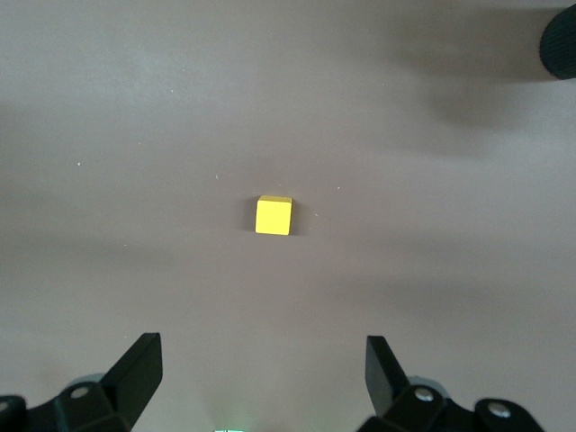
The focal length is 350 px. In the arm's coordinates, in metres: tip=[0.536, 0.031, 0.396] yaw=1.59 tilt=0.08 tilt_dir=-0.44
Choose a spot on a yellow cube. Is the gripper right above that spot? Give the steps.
Yellow cube: pixel (273, 209)
Going straight down, the gripper lands at: (288, 213)
Error right in the picture ≈ -0.023 m
Error up in the picture ≈ 0.006 m
Picture right, in the arm's axes = (cos(yaw), sin(yaw)) = (cos(1.59), sin(1.59)) = (-0.019, 1.000)
Picture up, in the arm's axes = (-sin(yaw), cos(yaw)) = (-1.000, -0.019)
Move = error right × picture right + error up × picture up = -0.023 × (-0.019, 1.000) + 0.006 × (-1.000, -0.019) = (-0.006, -0.023) m
Target = tip + move = (0.536, 0.031) + (-0.006, -0.023) = (0.530, 0.008) m
Length of the move = √((-0.006)² + (-0.023)²) = 0.024 m
Lined up (within 0.02 m)? 0.024 ≥ 0.02, so no
